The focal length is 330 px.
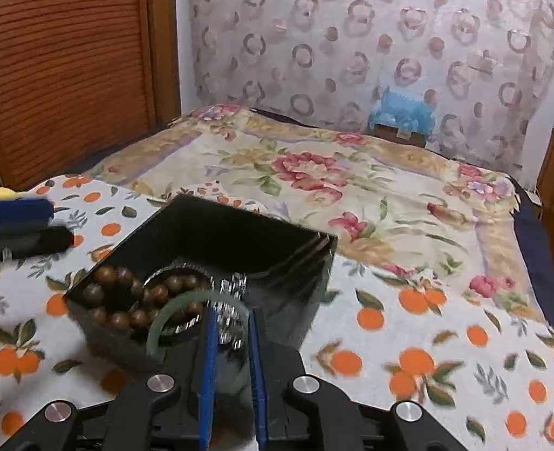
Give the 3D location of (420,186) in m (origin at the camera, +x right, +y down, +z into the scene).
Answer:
(0.488, -0.132, 1.047)

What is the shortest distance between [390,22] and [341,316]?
75.44 inches

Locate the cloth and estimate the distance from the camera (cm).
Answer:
(477, 369), 19.9 cm

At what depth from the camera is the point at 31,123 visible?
0.74 metres

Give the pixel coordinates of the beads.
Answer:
[120, 288]

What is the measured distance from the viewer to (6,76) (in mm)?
607

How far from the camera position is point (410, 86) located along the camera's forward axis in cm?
173.5

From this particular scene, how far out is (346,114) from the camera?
1.97 metres

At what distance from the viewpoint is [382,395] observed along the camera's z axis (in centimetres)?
18.7

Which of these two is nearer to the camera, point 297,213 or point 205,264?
point 205,264

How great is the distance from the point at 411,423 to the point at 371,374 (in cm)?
14.8

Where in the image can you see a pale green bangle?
(173, 307)

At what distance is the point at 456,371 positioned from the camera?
198 mm

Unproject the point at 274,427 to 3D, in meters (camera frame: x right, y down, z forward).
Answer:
(0.001, 0.047, 0.068)

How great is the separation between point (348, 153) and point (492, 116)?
1138 mm

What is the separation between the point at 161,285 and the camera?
0.738 ft

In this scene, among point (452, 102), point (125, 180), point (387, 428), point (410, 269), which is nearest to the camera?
point (387, 428)

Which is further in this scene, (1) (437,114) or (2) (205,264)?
(1) (437,114)

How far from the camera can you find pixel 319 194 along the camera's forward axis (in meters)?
0.95

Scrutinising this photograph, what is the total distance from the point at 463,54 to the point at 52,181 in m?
2.01
